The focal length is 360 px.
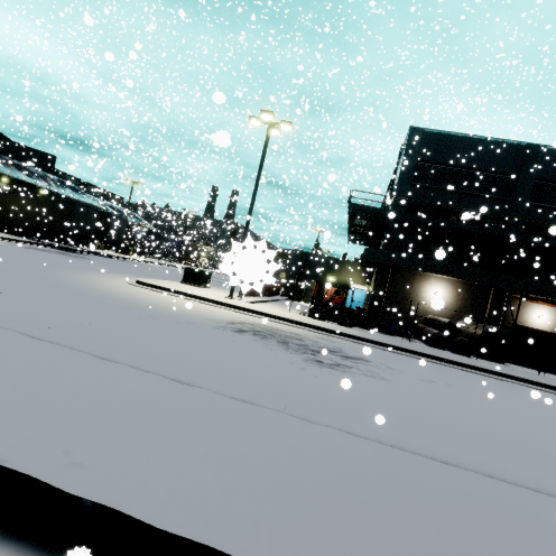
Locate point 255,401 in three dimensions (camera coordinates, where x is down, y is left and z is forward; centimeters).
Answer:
(165, 30, 475)

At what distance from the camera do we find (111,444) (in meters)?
3.06

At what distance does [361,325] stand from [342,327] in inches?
169

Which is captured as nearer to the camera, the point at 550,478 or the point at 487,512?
the point at 487,512

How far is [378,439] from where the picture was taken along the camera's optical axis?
4.40 metres

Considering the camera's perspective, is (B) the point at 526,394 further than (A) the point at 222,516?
Yes

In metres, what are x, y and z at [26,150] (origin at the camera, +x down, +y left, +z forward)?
(-14.89, 29.56, 42.60)

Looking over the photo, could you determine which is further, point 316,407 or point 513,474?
point 316,407

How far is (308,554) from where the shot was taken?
2310 mm

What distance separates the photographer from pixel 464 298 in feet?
83.8

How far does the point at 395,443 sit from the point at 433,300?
1.82 metres

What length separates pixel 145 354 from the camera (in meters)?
6.77

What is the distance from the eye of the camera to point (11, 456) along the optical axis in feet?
8.64

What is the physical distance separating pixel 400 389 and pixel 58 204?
3343cm

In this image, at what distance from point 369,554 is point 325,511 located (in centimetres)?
44

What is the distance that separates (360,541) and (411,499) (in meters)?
0.98

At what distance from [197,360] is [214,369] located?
55 centimetres

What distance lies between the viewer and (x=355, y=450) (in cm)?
405

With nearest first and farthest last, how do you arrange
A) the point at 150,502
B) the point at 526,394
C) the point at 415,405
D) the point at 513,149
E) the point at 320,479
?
1. the point at 150,502
2. the point at 320,479
3. the point at 415,405
4. the point at 526,394
5. the point at 513,149

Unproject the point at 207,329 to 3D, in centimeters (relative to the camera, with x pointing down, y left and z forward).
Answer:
(155, 210, 1081)

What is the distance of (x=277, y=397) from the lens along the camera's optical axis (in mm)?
6042

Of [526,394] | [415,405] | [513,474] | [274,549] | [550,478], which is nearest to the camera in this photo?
[274,549]

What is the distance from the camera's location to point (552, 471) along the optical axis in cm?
551
